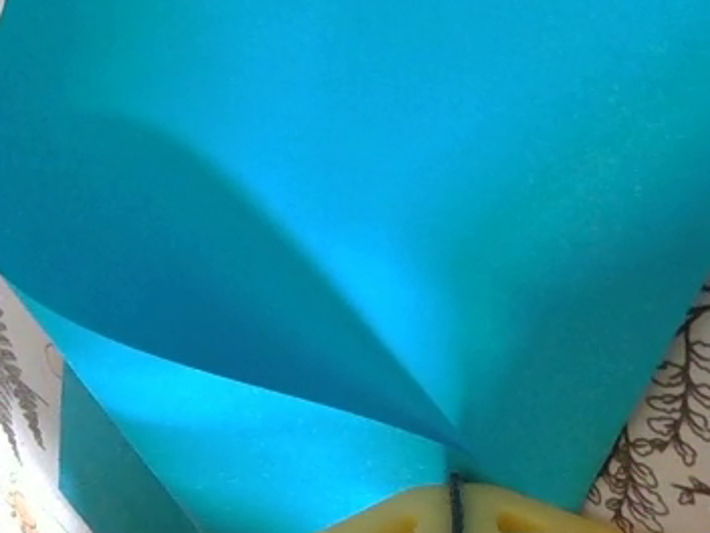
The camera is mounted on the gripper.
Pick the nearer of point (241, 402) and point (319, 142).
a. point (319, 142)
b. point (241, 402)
a
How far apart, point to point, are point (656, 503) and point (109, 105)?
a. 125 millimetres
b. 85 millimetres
b
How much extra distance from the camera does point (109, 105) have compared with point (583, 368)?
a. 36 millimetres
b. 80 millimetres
a
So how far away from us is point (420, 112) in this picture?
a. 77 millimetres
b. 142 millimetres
a
